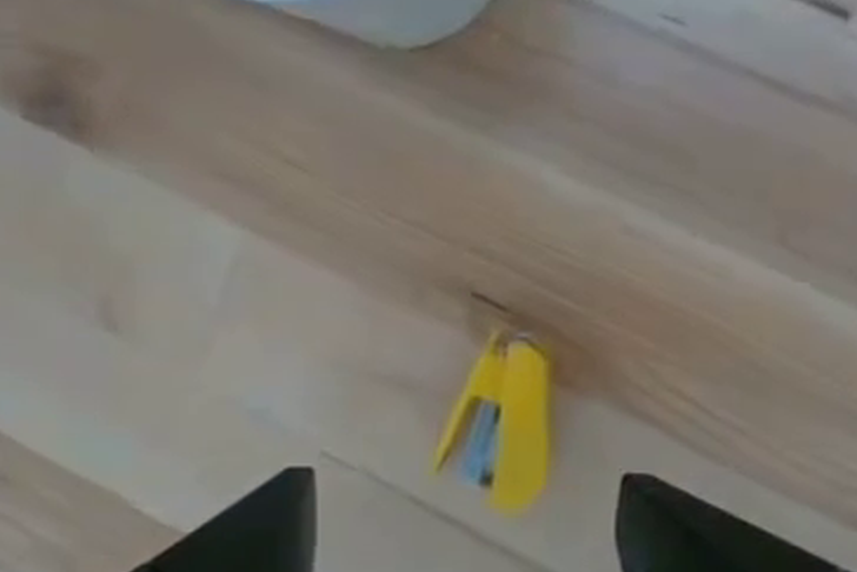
- How far does the hand have to reach forward to get level with the small yellow plastic stapler at pixel column 495, row 422?
- around 65 millimeters
- how far left-right is the small yellow plastic stapler at pixel column 495, row 422 relative to the hand
- right 11 millimeters
